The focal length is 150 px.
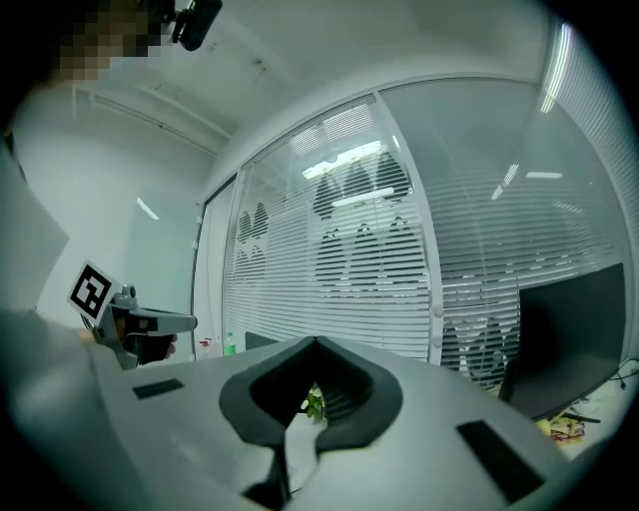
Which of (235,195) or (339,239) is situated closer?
(339,239)

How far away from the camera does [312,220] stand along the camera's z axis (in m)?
0.718

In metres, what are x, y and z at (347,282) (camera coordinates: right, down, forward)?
(0.109, 0.097, 0.576)

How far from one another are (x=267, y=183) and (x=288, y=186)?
0.755ft

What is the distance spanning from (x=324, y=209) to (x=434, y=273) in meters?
0.521

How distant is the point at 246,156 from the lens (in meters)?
1.156

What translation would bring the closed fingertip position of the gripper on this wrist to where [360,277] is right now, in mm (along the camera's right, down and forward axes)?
(161, 22, 447)

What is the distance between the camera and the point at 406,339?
42.0cm

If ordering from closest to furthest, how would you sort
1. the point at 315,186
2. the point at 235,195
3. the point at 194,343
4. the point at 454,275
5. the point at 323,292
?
the point at 454,275 < the point at 323,292 < the point at 315,186 < the point at 235,195 < the point at 194,343

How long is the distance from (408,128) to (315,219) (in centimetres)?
62.3

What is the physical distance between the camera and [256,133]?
117.8cm

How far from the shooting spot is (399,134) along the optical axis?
0.502 meters

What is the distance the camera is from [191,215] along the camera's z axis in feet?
4.836

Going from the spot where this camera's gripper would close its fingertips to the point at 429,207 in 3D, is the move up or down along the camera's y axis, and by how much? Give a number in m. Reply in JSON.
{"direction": "up", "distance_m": 0.229}

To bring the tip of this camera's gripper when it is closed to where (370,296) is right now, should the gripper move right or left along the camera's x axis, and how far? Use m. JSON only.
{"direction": "right", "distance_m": 0.190}

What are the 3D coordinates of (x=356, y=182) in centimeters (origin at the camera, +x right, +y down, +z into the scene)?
(16.5, -33.9, 62.1)

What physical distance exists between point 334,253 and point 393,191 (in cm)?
34.8

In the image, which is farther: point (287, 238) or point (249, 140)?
point (249, 140)

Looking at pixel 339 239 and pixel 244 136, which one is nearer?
pixel 339 239

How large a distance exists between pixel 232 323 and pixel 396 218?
3.812ft

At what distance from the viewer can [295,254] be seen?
29.06 inches

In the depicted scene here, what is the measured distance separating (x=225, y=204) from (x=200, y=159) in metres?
1.197

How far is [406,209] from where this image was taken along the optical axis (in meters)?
0.498

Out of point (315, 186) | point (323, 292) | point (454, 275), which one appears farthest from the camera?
point (315, 186)

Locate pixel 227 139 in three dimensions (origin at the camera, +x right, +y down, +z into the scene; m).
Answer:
(-1.366, -1.751, 1.666)

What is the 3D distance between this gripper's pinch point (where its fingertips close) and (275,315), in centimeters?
70.9

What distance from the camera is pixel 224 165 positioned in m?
1.424
